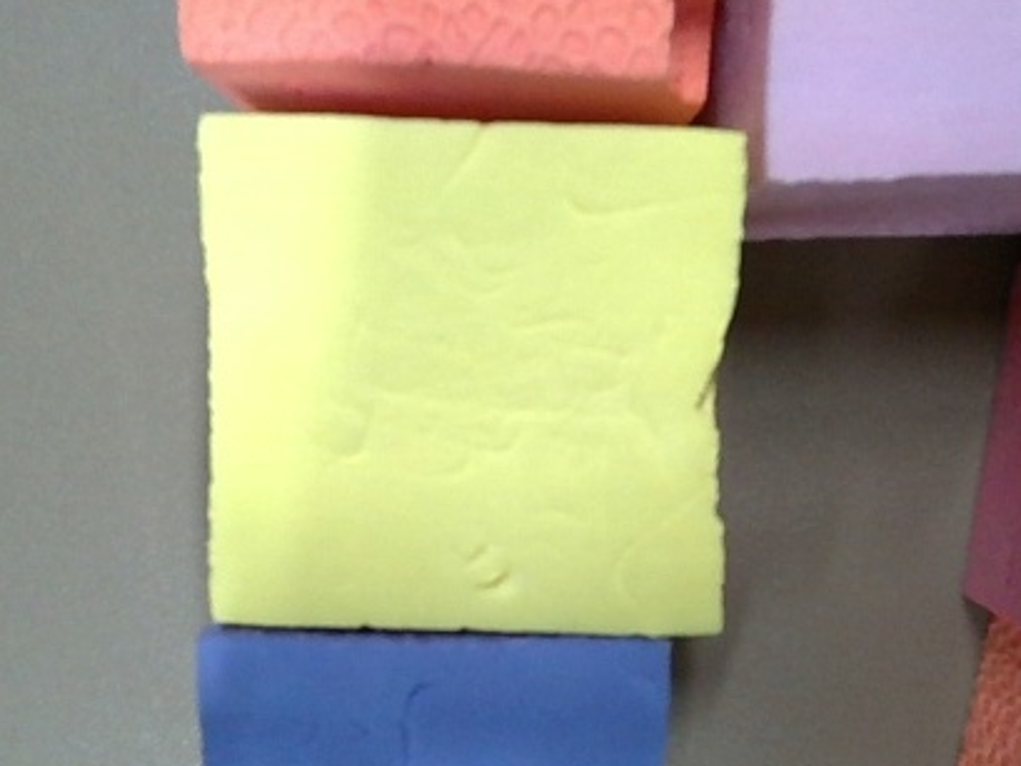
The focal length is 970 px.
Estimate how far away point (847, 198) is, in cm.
12.1
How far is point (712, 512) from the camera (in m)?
0.115
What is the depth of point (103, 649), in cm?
17.7
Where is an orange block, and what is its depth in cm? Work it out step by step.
Pixel: (413, 11)
Endpoints: (180, 13), (712, 13)
Size in the image = 712 - 180 = 532 px
Actual size: about 5.8 cm
Depth = focal length * actual size / size in the image = 970 * 5.8 / 532 = 10.6 cm
